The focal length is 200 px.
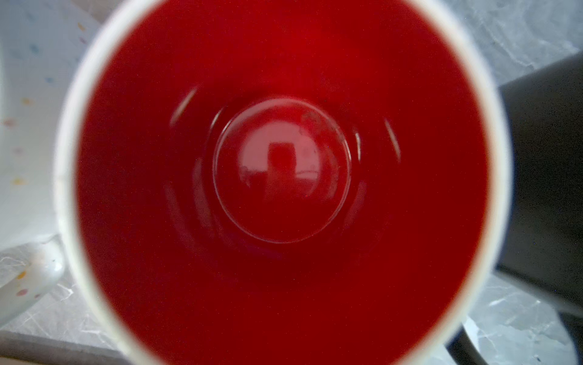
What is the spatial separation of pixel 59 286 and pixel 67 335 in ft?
0.115

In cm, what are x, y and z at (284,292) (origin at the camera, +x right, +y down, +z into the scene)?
(0.0, 4.1, 7.8)

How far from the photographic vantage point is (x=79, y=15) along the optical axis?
0.493 feet

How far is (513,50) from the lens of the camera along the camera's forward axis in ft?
0.469

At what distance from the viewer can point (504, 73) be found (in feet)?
0.470

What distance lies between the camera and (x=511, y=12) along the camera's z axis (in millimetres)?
143

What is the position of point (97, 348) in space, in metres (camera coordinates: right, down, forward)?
(-0.143, 0.121, 0.155)

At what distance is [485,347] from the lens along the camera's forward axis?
14.7 cm

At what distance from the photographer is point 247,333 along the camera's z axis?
59 millimetres

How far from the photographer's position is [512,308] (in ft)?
0.479

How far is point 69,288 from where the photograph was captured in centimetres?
15.4

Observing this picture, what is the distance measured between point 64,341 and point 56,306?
26mm

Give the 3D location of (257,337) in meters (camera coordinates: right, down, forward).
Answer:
(-0.009, 0.046, 0.064)

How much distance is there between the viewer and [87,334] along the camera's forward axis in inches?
6.10
